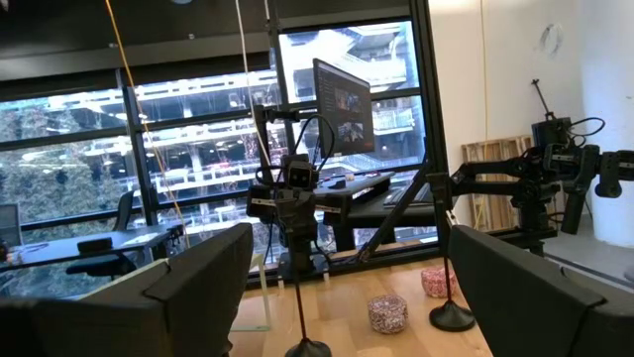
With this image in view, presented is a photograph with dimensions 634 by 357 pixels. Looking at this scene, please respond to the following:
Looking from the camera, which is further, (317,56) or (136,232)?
(317,56)

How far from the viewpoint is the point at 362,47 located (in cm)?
339.9

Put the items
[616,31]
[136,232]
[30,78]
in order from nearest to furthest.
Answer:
1. [136,232]
2. [616,31]
3. [30,78]

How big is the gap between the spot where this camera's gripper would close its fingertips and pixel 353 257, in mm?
716

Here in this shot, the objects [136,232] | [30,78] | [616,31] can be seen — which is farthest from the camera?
[30,78]

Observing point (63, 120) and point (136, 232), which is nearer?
point (136, 232)

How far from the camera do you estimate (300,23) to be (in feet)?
10.668

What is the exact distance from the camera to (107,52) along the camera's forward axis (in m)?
3.112

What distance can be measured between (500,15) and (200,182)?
11.353ft

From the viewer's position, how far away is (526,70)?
313.2cm

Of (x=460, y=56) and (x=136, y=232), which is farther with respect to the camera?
(x=460, y=56)

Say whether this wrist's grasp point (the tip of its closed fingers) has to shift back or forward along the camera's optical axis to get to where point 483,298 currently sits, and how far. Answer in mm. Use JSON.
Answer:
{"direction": "back", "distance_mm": 22}

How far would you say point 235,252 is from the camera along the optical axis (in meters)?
0.091

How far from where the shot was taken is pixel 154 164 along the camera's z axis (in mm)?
3393

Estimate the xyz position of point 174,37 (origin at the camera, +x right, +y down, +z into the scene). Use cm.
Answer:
(-143.3, -142.7, 314.2)

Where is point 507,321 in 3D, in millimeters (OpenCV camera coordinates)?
(46, 34, 78)

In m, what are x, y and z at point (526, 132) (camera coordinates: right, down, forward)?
(2.090, -0.500, 3.219)

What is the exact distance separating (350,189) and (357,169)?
7.921 ft

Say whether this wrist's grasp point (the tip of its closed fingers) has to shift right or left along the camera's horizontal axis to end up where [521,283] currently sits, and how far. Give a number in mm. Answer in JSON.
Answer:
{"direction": "right", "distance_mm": 36}

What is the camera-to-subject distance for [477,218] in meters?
3.546

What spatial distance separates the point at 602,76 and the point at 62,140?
17.057 feet

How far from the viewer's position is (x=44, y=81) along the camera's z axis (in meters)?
3.192

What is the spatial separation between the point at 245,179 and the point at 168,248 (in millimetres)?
1413

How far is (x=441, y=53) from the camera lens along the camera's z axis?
3.102 metres

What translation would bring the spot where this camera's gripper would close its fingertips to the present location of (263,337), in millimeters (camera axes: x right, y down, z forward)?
(-108, 248, 438)

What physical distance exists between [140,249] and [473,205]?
3.227m

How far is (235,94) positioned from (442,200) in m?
3.022
